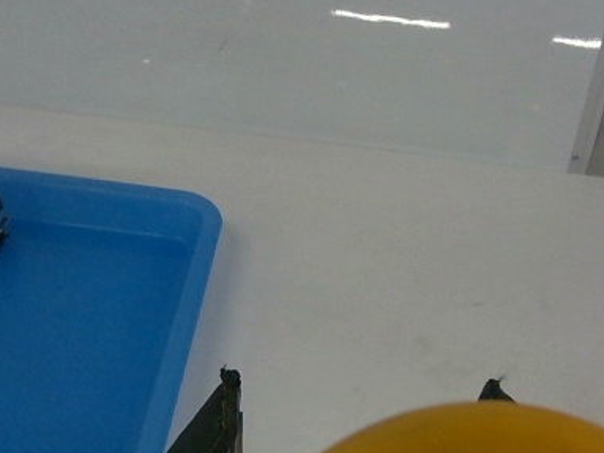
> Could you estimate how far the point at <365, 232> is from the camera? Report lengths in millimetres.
That's 519 mm.
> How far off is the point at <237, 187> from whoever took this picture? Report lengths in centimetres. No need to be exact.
55 cm.
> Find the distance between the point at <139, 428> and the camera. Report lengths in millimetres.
Roughly 348 mm.
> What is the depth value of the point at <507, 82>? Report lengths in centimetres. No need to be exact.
63 cm or so.
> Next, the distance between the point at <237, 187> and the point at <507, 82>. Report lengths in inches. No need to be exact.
That's roughly 11 in.
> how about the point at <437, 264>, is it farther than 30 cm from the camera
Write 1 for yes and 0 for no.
1
